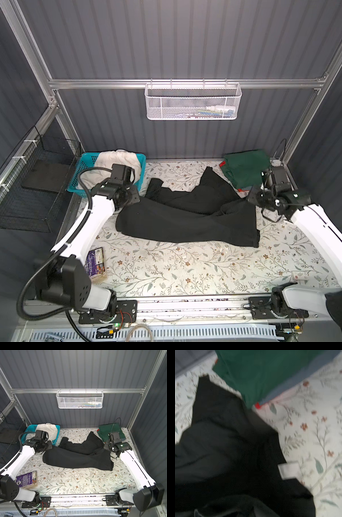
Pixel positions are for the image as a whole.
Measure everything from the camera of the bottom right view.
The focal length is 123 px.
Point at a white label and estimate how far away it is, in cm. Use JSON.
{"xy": [289, 470], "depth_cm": 29.0}
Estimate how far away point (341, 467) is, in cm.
26.2
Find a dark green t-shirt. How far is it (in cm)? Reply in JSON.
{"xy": [268, 365], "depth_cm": 25.1}
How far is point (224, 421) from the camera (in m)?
0.355
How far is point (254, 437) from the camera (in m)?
0.321
